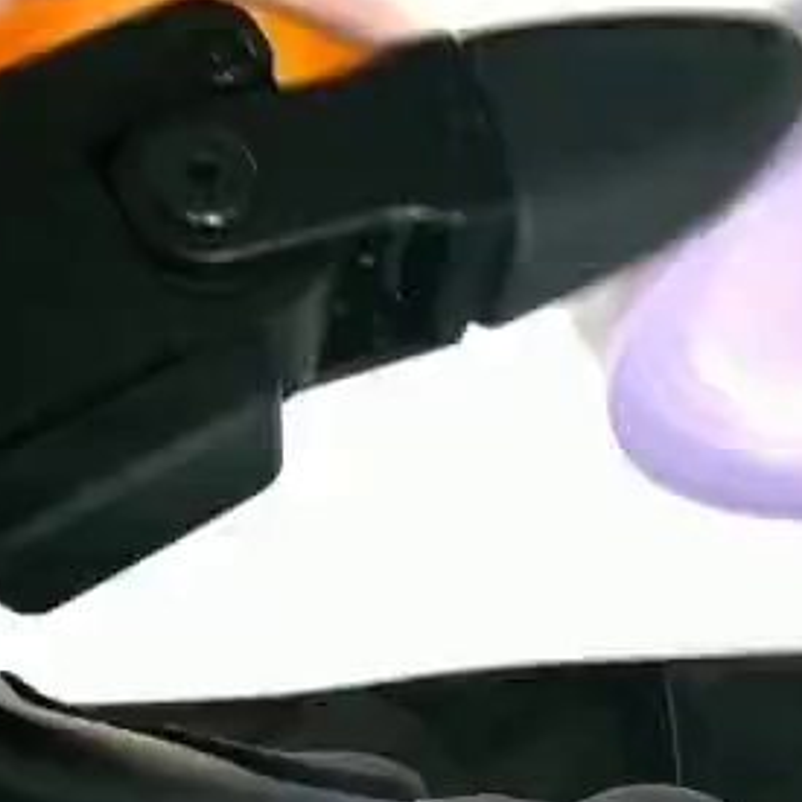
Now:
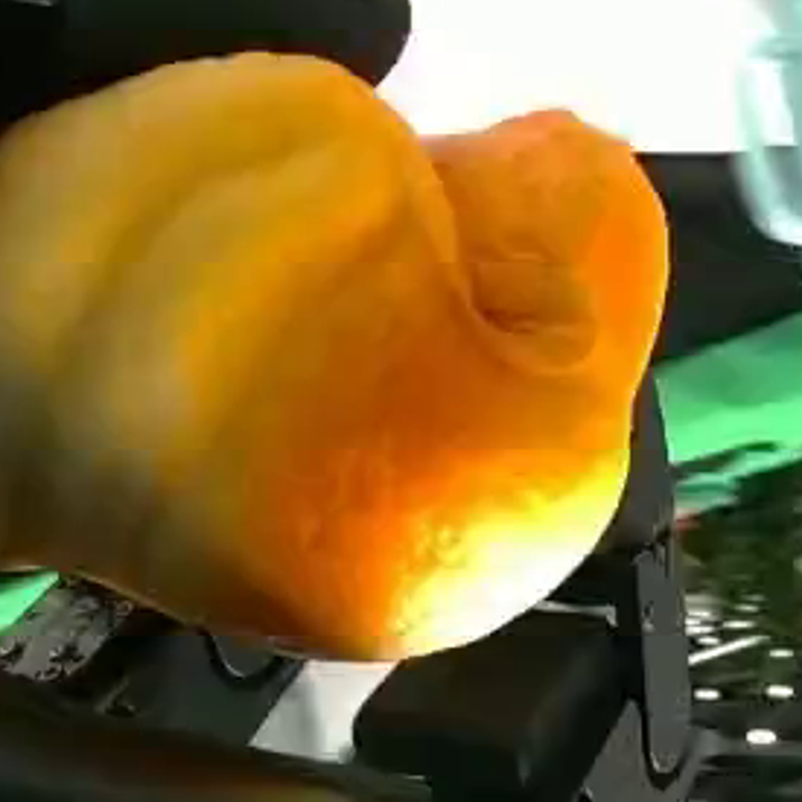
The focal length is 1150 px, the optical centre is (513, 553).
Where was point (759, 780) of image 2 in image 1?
out of view
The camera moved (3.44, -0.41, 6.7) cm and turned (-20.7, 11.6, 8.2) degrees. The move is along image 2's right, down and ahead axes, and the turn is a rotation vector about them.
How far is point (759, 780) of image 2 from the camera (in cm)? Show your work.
Match in image 1: out of view, so can't triangulate
Depth: about 488.0 cm
